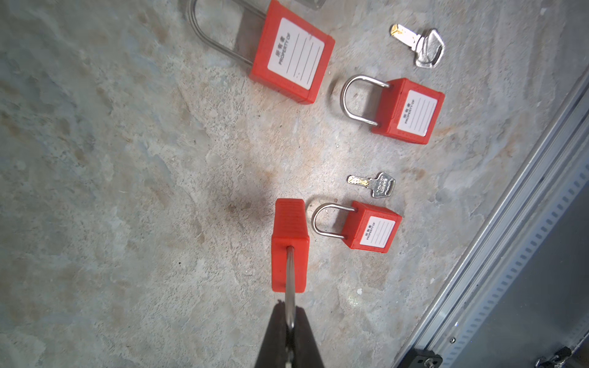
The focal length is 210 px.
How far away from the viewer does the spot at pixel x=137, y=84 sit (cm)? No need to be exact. Approximately 13 centimeters
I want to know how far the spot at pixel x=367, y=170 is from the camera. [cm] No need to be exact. Approximately 19 centimeters
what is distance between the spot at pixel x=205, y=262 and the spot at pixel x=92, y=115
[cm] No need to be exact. Approximately 12 centimeters
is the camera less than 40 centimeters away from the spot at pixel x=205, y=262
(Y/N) Y
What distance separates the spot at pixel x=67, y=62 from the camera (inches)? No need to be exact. Approximately 5 inches
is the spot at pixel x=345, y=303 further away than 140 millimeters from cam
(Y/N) Y
